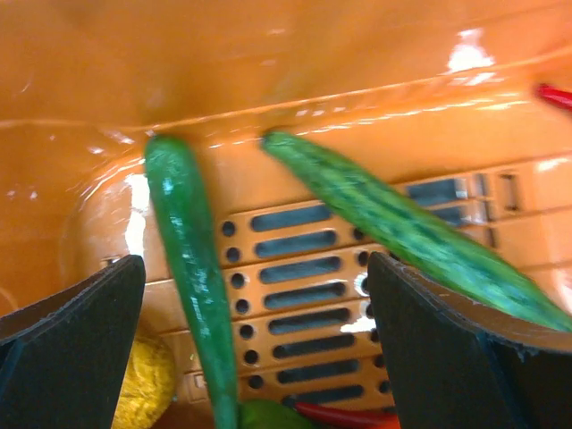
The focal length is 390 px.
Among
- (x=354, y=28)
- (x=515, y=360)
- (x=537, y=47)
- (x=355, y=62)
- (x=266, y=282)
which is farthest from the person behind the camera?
(x=266, y=282)

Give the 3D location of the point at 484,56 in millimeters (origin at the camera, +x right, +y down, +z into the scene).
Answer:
(93, -74, 187)

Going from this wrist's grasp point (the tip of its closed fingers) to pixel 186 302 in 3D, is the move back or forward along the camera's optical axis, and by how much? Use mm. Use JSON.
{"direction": "forward", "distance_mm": 58}

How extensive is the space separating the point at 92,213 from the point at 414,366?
19.3 cm

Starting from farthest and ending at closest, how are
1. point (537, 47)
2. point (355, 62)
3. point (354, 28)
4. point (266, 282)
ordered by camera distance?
point (266, 282), point (537, 47), point (355, 62), point (354, 28)

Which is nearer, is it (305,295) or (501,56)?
(501,56)

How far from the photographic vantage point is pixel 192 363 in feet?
0.74

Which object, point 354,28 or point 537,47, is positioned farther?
point 537,47

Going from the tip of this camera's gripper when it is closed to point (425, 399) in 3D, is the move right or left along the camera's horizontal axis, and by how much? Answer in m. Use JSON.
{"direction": "right", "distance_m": 0.048}

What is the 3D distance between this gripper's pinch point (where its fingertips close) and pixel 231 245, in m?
0.09

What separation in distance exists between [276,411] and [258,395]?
0.02 metres

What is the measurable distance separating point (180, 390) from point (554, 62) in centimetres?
27.3

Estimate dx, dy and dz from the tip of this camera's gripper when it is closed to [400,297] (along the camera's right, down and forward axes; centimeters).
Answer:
(4.6, 0.5, -3.2)

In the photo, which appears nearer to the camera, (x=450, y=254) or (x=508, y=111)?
(x=450, y=254)

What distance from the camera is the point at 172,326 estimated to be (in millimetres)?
226

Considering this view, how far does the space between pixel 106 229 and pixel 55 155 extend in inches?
2.38

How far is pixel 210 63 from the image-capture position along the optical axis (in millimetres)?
140

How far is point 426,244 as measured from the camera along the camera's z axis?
205 mm

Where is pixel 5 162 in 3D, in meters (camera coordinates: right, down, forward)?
(-0.119, -0.022, 0.154)

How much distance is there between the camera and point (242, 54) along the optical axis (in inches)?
5.47

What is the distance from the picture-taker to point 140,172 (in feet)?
0.73

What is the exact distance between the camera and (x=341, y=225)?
23.5cm

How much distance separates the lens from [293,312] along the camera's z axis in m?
0.23

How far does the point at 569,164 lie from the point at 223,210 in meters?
0.21

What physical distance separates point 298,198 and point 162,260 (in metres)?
0.09

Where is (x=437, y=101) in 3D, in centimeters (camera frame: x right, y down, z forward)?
(8.8, -6.6, 23.1)

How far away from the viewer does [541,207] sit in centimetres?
23.9
